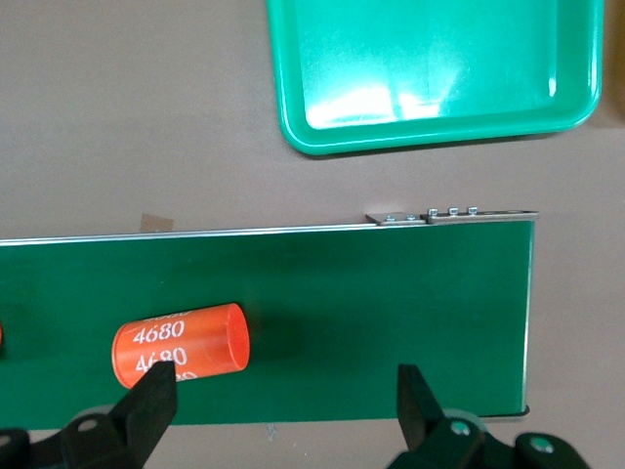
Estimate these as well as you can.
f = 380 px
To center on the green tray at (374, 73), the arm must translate right.
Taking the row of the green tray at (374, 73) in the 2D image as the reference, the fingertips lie below it.
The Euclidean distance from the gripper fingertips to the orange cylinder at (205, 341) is 10 cm.
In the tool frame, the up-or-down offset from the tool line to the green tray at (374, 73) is 18 cm up.
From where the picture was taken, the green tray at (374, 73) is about 32 cm away.
